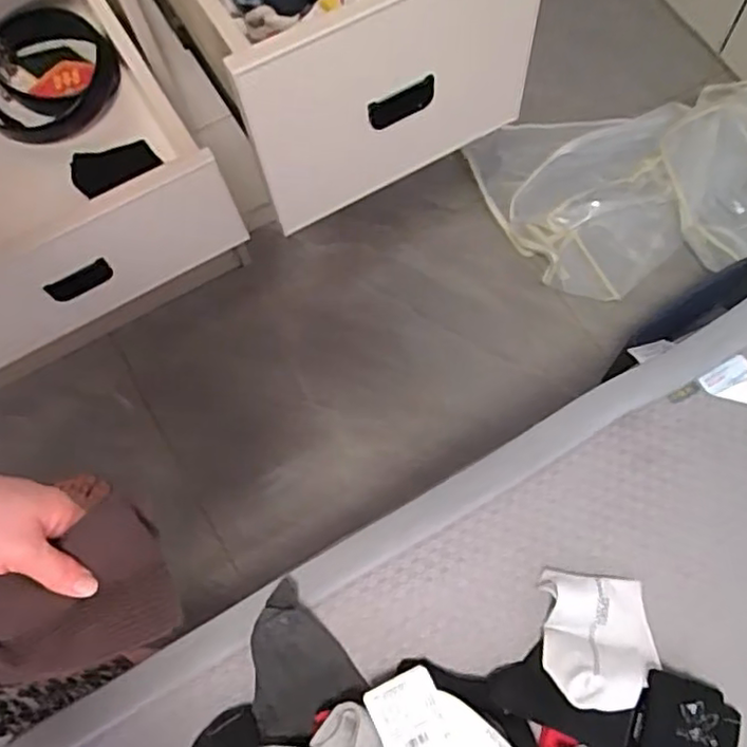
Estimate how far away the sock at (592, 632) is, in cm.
63.5
